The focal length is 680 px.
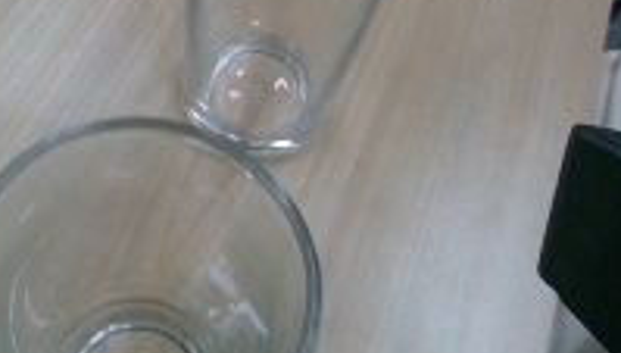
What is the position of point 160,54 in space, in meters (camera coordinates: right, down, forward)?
(-0.062, -0.050, 0.271)

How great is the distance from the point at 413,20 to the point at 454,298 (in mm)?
123

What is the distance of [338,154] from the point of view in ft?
0.872

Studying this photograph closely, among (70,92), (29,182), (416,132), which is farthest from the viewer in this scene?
(416,132)

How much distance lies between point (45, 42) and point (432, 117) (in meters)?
0.159

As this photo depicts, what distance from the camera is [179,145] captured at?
137 millimetres

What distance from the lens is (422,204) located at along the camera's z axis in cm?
26.3

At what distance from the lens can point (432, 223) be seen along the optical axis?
0.261 meters

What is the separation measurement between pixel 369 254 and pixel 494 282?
43 millimetres

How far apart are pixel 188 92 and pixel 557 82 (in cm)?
15.7

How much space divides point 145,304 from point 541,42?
0.679ft

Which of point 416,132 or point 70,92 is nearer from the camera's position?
point 70,92

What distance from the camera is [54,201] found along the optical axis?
0.139 meters

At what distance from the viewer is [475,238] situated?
26.1 cm

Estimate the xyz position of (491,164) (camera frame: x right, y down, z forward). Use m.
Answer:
(0.067, -0.005, 0.278)

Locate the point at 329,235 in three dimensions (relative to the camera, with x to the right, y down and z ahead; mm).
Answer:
(5, 21, 249)

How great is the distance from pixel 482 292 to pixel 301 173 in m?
0.074

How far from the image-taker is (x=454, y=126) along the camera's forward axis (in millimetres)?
282

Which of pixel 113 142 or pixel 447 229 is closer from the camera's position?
pixel 113 142

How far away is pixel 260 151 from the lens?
252mm

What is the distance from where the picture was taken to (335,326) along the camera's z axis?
9.23 inches

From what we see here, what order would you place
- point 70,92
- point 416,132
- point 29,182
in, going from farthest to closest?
point 416,132
point 70,92
point 29,182
